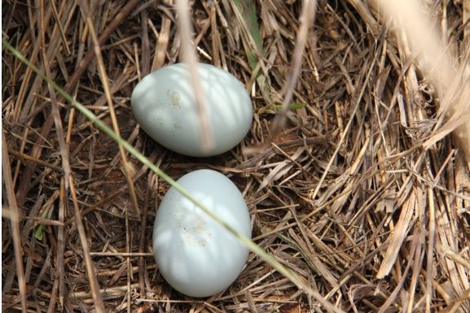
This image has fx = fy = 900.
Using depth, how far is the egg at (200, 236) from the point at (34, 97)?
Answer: 10.4cm
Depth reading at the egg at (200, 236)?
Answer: 38.1cm
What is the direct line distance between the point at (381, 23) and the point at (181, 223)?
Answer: 13.9cm
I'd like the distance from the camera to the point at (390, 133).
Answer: 42.1cm
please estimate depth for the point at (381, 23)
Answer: 42.9cm
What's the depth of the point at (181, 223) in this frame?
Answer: 38.4cm
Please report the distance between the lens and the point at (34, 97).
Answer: 41.4cm
